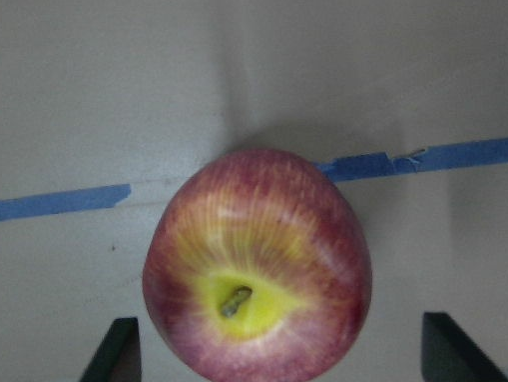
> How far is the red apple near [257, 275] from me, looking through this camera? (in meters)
Roughly 0.131 meters from the viewpoint.
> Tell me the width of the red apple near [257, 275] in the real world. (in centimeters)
Just about 7.0 centimeters.
